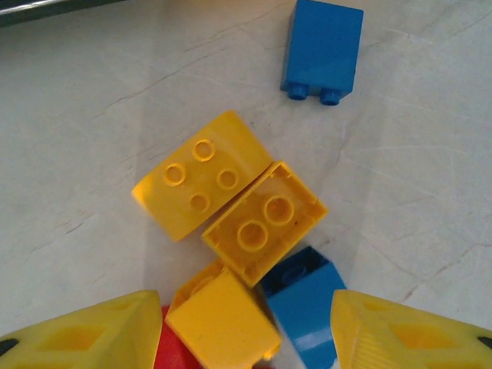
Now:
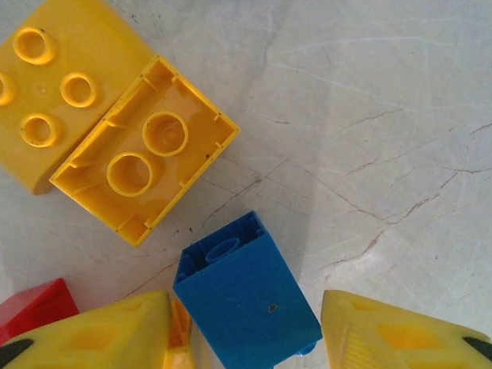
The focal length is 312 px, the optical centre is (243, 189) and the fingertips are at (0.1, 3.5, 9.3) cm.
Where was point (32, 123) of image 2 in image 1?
[195, 197]
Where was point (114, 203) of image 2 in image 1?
[239, 254]
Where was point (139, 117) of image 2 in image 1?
[262, 198]
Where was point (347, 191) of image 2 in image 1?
[391, 253]
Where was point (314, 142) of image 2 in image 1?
[369, 216]
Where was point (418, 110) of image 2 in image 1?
[446, 198]
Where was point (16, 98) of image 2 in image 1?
[187, 181]
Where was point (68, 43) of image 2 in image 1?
[223, 148]
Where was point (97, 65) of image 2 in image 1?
[240, 163]
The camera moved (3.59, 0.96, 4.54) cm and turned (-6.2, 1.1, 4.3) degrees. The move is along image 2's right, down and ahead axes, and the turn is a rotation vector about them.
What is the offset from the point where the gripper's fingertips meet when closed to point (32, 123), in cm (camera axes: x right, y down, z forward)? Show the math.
Same point in image 1: (195, 197)
Lens distortion: small
With the camera's turn undone = (195, 197) rotated by (6.2, -1.1, -4.3) degrees = (188, 167)
Parallax in x = 188 - 32 = 156 px
Pixels from centre = 188 - 243 = -55 px
Depth = (focal length · move right - pixels from centre · move ahead) / parallax = (312 · 3.59 - (-55) · 4.54) / 156 = (1120.08 - (-249.7)) / 156 = 1369.78 / 156 = 8.8 cm
Right of the camera ≈ -6.1 cm
Down from the camera ≈ -1.9 cm
From the fingertips = (right, down, depth) - fingertips = (-6.1, -1.9, 8.8) - (0.1, 3.5, 9.3) = (-6.2, -5.4, -0.5) cm
Between the fingers? no
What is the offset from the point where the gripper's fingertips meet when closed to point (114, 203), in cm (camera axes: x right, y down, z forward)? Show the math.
Same point in image 1: (239, 254)
Lens distortion: small
With the camera's turn undone = (239, 254) rotated by (6.2, -1.1, -4.3) degrees = (237, 220)
Parallax in x = 237 - 114 = 123 px
Pixels from centre = 237 - 243 = -6 px
Depth = (focal length · move right - pixels from centre · move ahead) / parallax = (312 · 3.59 - (-6) · 4.54) / 123 = (1120.08 - (-27.24)) / 123 = 1147.32 / 123 = 9.3 cm
Right of the camera = (x - centre x) · depth / focal length = (114 - 243) · 9.3 / 312 = -3.8 cm
Down from the camera = (y - centre y) · depth / focal length = (203 - 189) · 9.3 / 312 = 0.4 cm
From the fingertips = (right, down, depth) - fingertips = (-3.8, 0.4, 9.3) - (0.1, 3.5, 9.3) = (-3.9, -3.1, 0.0) cm
Between the fingers? no
